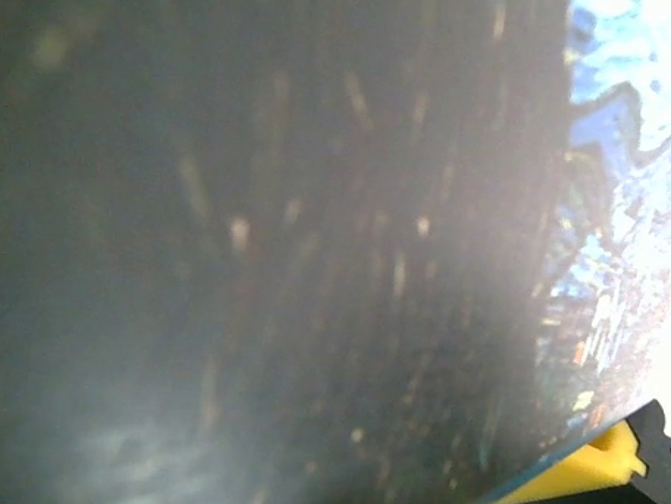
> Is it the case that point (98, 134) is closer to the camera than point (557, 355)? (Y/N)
Y
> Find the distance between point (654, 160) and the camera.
I'd say 8.2 centimeters.
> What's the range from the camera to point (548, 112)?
Its depth is about 6.2 centimeters.
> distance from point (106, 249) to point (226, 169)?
Roughly 1.0 centimeters.
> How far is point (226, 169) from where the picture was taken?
It's 3.9 centimeters away.
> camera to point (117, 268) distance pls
Its depth is about 3.6 centimeters.
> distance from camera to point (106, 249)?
Depth: 3.5 centimeters.
